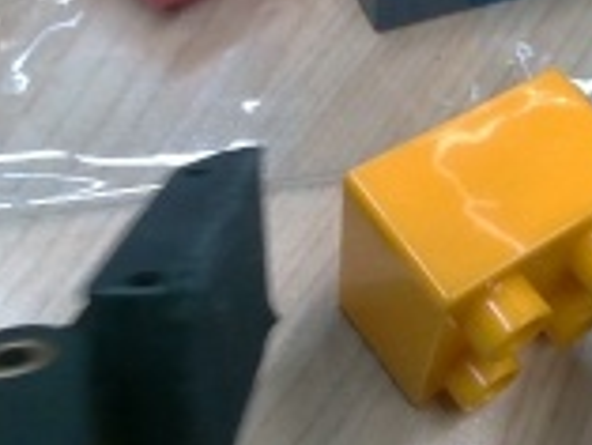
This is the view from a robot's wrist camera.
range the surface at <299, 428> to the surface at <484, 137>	4.5cm
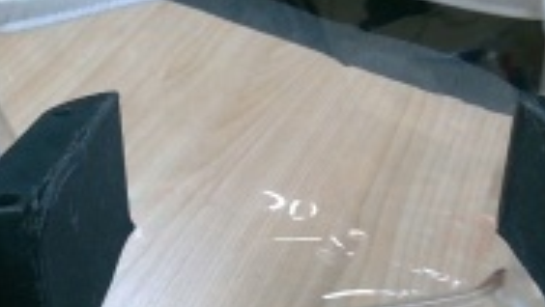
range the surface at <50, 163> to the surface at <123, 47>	39.1cm
